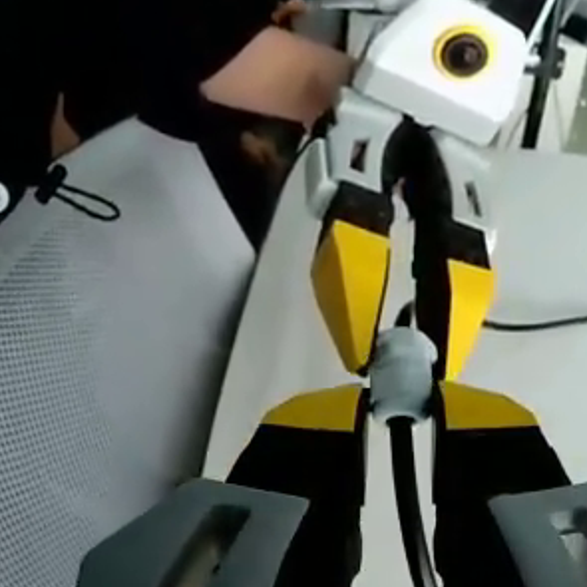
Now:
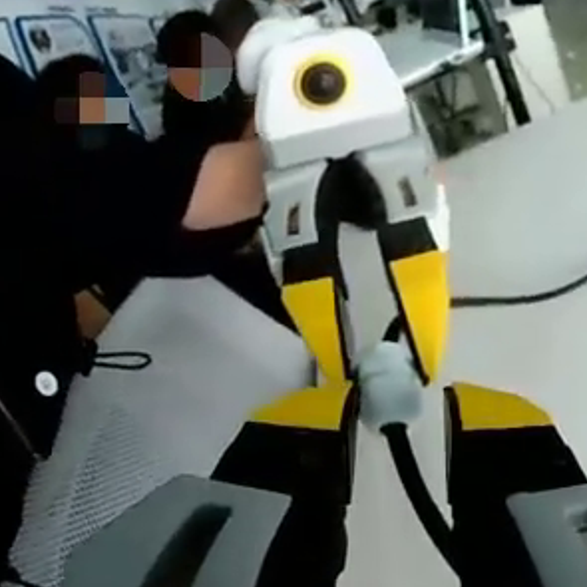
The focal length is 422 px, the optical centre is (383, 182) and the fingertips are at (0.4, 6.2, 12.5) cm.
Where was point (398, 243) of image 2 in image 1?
[456, 244]
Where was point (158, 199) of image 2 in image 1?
[188, 50]
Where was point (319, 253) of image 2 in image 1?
[376, 204]
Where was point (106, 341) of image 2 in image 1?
[66, 166]
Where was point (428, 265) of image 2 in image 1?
[478, 281]
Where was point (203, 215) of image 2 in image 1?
[227, 90]
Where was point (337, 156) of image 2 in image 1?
[417, 119]
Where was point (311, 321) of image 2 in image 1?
[359, 271]
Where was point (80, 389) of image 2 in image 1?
[18, 206]
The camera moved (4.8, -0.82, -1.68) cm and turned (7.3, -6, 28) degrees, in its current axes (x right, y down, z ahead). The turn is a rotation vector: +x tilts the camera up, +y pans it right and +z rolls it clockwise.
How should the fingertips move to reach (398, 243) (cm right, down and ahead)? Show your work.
Same point in image 1: (456, 244)
Lens distortion: small
Without the rotation = (456, 244) rotated by (-7.3, 6, -28) degrees = (538, 246)
Shift in x = 538 − 398 = 140 px
Pixels from centre = 538 − 383 = 155 px
Depth = (focal length × move right − pixels from centre × move ahead) ÷ shift = (422 × 4.8 − 155 × (-1.68)) ÷ 140 = (2025.6 − (-260.4)) ÷ 140 = 2286 ÷ 140 = 16.3 cm
Right of the camera = (x − centre x) × depth ÷ focal length = (398 − 383) × 16.3 ÷ 422 = 0.6 cm
Down from the camera = (y − centre y) × depth ÷ focal length = (243 − 182) × 16.3 ÷ 422 = 2.4 cm
Offset = (right, down, depth) − fingertips = (0.6, 2.4, 16.3) − (0.4, 6.2, 12.5) = (0.2, -3.8, 3.8) cm
If I closed now, would that point be between the fingertips? no
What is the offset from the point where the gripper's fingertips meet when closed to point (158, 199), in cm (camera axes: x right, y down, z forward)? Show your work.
Same point in image 1: (188, 50)
Lens distortion: noticeable, but triangulation still works here
Without the rotation = (188, 50) rotated by (-7.3, 6, -28) degrees = (217, 199)
Shift in x = 217 − 158 = 59 px
Pixels from centre = 217 − 383 = -166 px
Depth = (focal length × move right − pixels from centre × move ahead) ÷ shift = (422 × 4.8 − (-166) × (-1.68)) ÷ 59 = (2025.6 − 278.88) ÷ 59 = 1746.72 ÷ 59 = 29.6 cm
Right of the camera ≈ -17.5 cm
Down from the camera ≈ 1.4 cm
Offset = (right, down, depth) − fingertips = (-17.5, 1.4, 29.6) − (0.4, 6.2, 12.5) = (-17.9, -4.8, 17.1) cm
If I closed now, would that point be between the fingertips? no
